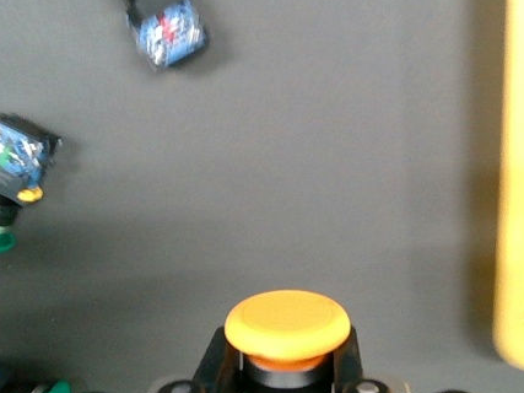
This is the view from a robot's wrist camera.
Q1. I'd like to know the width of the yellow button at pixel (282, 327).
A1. 3.7 cm

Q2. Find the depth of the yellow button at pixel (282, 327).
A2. 14.3 cm

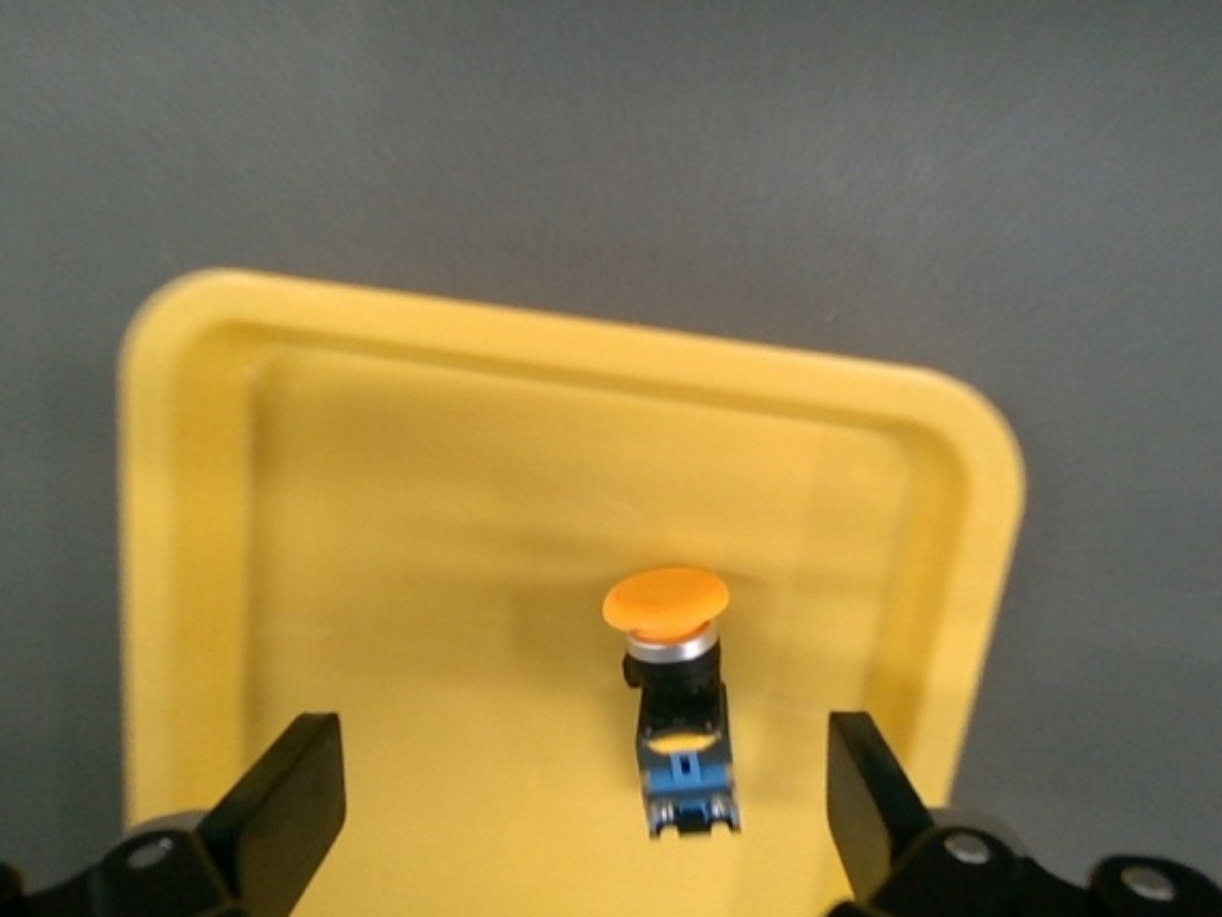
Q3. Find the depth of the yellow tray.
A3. 27.8 cm

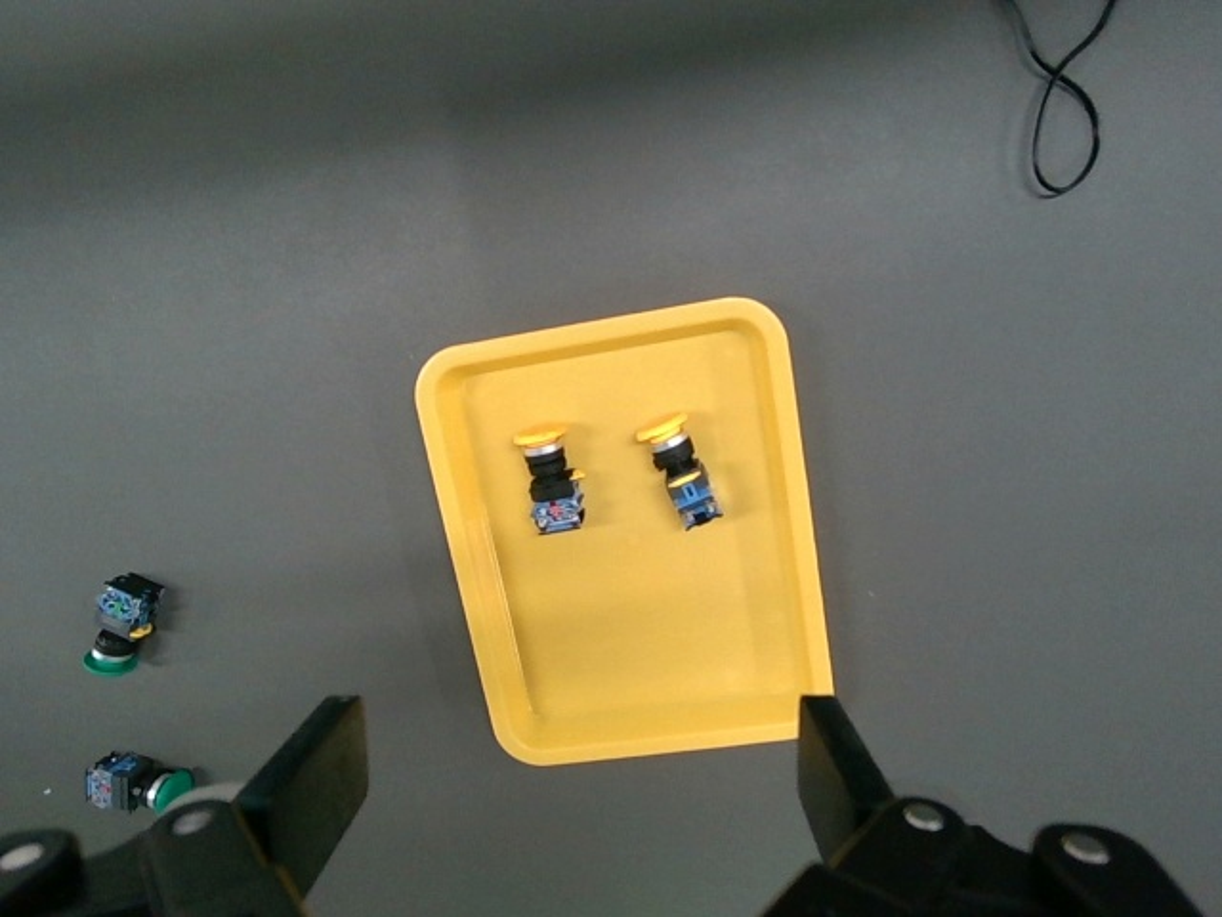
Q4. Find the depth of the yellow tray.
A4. 58.4 cm

